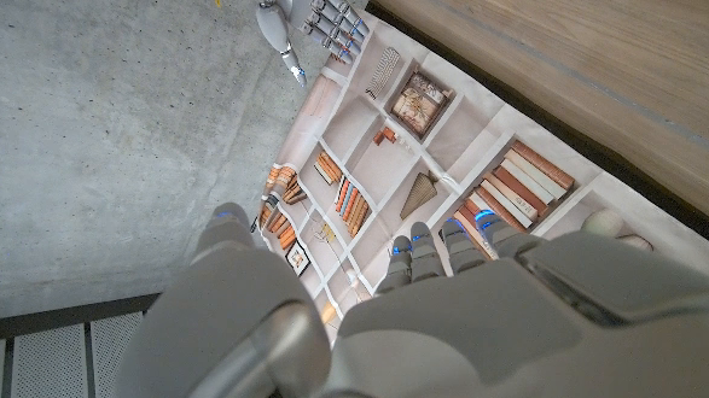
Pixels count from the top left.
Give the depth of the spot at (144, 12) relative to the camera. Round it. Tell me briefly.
Estimated at 70 cm.

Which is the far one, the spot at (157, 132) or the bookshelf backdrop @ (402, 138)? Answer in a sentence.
The farther one is the spot at (157, 132).

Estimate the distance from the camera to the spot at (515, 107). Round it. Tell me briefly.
58 cm, roughly.

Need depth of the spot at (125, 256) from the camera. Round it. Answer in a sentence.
It's roughly 112 cm from the lens.

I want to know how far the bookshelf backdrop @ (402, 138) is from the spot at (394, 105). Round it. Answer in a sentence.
It comes to 9 cm.

